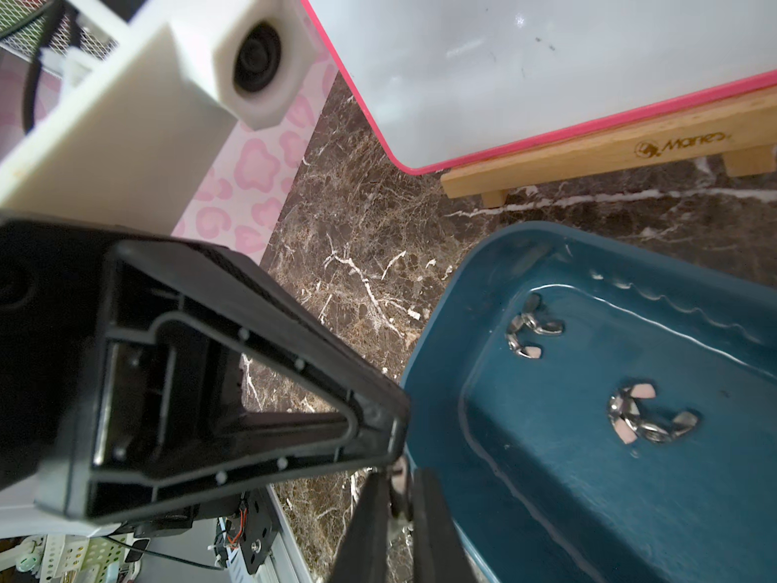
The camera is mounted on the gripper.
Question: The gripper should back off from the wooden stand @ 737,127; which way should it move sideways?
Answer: left

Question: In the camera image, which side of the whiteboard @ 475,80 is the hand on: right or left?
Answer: left

